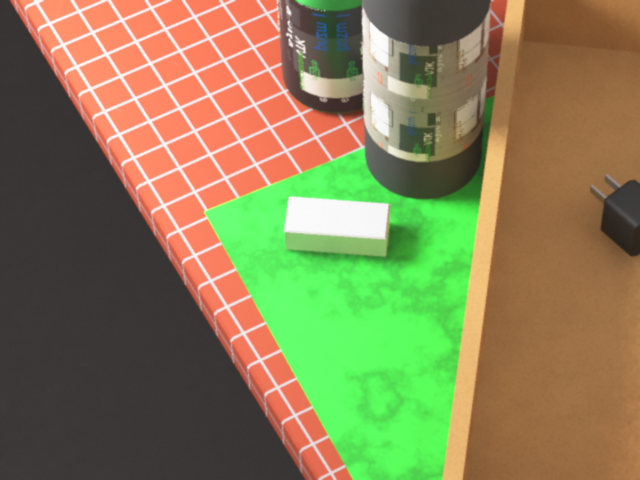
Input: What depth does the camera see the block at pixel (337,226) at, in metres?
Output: Maybe 1.27 m.
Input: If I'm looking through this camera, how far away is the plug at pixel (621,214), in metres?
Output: Roughly 1.25 m from the viewpoint.
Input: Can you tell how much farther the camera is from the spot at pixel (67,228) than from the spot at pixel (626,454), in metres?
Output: By about 0.99 m.
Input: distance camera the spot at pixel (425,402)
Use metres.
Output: It's about 1.22 m away.
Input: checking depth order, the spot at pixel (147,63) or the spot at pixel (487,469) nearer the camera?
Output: Going with the spot at pixel (487,469).
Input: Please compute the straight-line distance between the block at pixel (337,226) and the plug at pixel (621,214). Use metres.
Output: Somewhere around 0.17 m.
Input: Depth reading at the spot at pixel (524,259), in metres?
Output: About 1.27 m.
